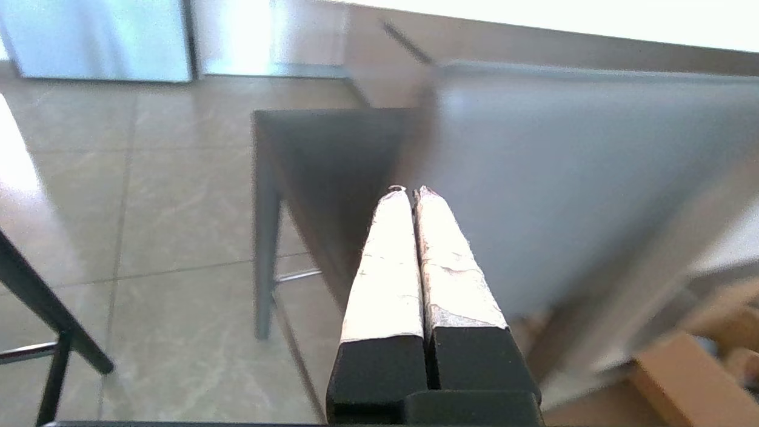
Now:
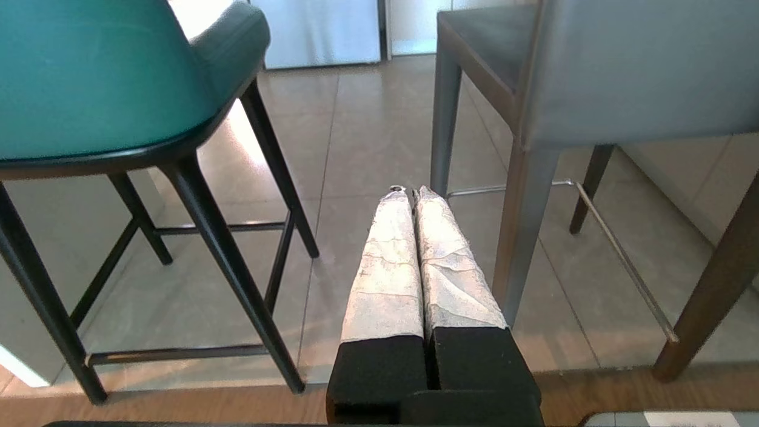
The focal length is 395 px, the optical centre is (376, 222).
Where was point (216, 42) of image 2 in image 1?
out of view
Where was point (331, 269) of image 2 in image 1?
[133, 386]
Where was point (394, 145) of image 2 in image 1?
[211, 198]
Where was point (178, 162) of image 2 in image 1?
out of view
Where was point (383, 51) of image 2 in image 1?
[193, 69]
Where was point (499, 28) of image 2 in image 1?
[329, 159]
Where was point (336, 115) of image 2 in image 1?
[134, 153]
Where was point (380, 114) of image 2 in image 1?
[192, 155]
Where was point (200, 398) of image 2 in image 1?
out of view
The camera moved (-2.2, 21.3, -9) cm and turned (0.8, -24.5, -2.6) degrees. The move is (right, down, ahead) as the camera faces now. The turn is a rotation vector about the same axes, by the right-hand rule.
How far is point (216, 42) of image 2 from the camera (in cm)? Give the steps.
Same point in image 1: out of view, so can't triangulate
Depth by eye ≈ 48.3 cm
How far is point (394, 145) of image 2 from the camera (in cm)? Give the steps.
Same point in image 1: (211, 198)
Lens distortion: small
Without the rotation = (211, 198) rotated by (-0.8, 24.5, 2.6) degrees = (390, 202)
Parallax in y = 202 − 145 = 57 px
Pixels from centre = 202 − 222 = -20 px
Depth = (focal length × move down − pixels from centre × move ahead) ÷ parallax = (395 × 21.3 − (-20) × (-9)) ÷ 57 = (8413.5 − 180) ÷ 57 = 8233.5 ÷ 57 = 144.4 cm
